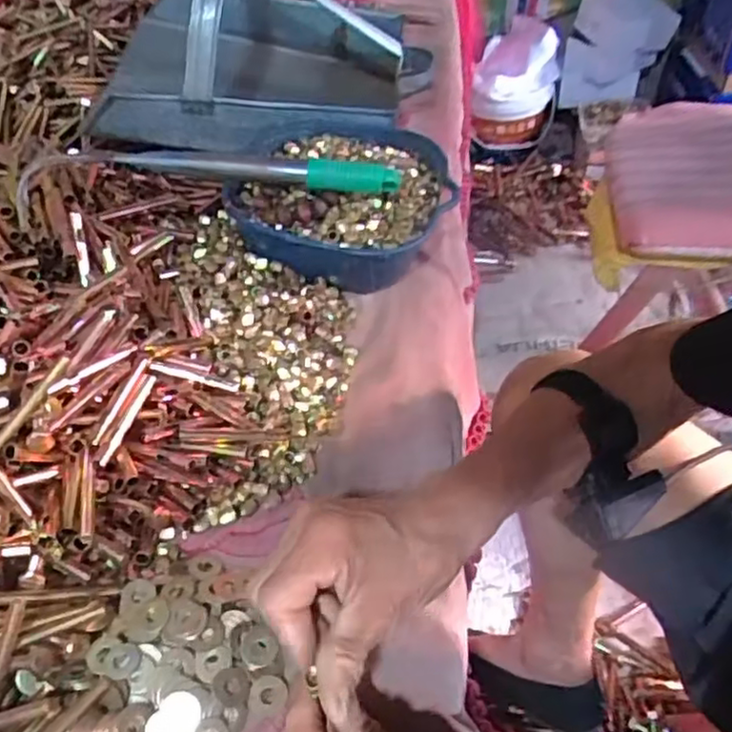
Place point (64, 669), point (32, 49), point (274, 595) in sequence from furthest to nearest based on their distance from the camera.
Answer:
point (32, 49)
point (64, 669)
point (274, 595)

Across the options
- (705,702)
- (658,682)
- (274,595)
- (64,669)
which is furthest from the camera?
(658,682)

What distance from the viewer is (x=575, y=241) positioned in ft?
4.971

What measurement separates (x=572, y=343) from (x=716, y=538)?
0.809 metres

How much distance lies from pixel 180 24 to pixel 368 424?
752 millimetres

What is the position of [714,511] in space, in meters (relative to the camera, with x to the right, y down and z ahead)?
(0.250, 0.105, 0.502)

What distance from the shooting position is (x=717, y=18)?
154.4 cm

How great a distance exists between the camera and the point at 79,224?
0.631m

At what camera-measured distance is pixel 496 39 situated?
67.44 inches

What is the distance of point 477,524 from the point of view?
374 mm

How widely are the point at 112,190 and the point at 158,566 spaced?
16.21 inches

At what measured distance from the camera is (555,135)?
1969 mm

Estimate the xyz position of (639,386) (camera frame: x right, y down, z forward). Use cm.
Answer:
(18.0, 1.4, 46.3)

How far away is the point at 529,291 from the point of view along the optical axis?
1431mm

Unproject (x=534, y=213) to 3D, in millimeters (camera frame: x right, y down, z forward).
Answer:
(378, -342, 1585)

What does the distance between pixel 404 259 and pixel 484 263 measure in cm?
86.1

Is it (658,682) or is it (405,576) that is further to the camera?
(658,682)

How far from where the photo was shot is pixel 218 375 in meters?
0.594

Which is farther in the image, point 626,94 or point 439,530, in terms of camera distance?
point 626,94

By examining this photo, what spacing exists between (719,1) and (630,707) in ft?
4.730

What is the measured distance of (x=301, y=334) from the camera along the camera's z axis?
640mm

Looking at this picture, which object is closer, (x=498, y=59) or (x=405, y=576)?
(x=405, y=576)

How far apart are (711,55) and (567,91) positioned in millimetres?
303
